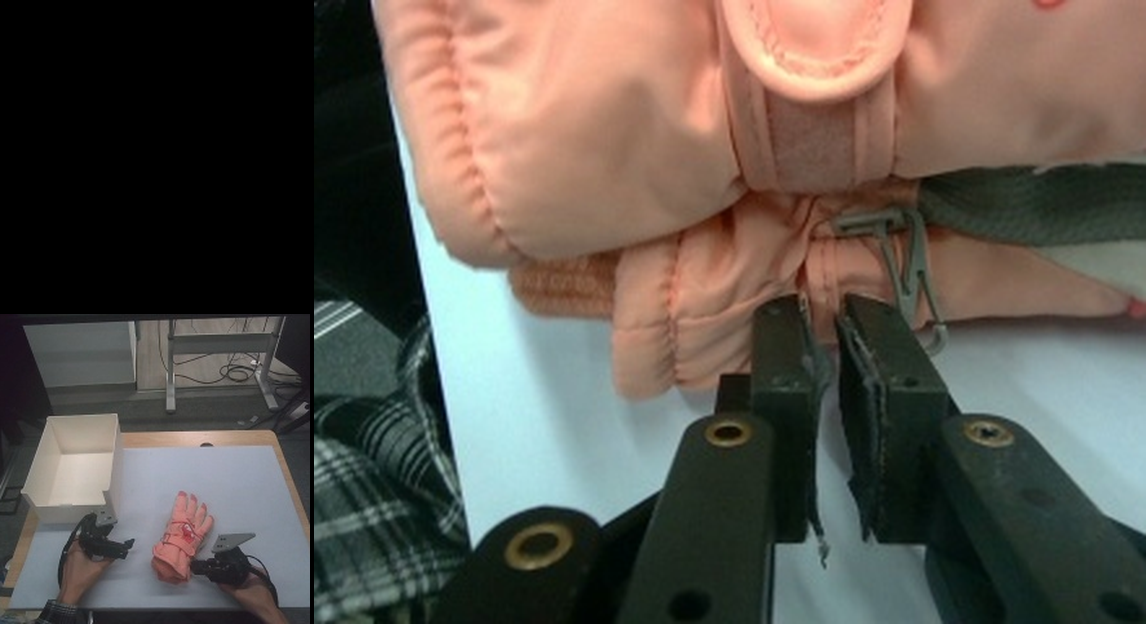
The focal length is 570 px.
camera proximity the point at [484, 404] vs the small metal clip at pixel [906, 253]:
small metal clip at pixel [906, 253]
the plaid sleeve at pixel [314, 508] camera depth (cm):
24
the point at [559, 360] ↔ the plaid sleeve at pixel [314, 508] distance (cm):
16
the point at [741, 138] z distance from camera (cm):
10
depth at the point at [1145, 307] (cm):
10
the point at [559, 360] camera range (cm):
16
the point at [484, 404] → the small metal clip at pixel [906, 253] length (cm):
12
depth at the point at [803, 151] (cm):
10
